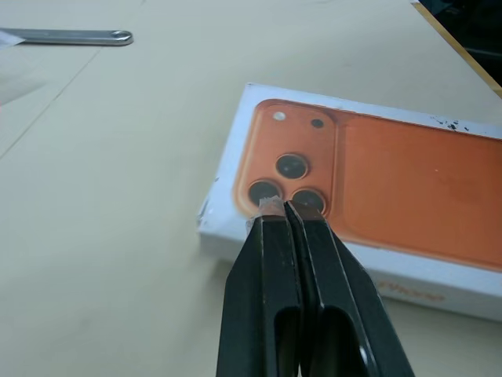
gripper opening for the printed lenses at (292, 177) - 1.4 centimetres.
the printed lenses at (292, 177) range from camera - 13.9 centimetres.
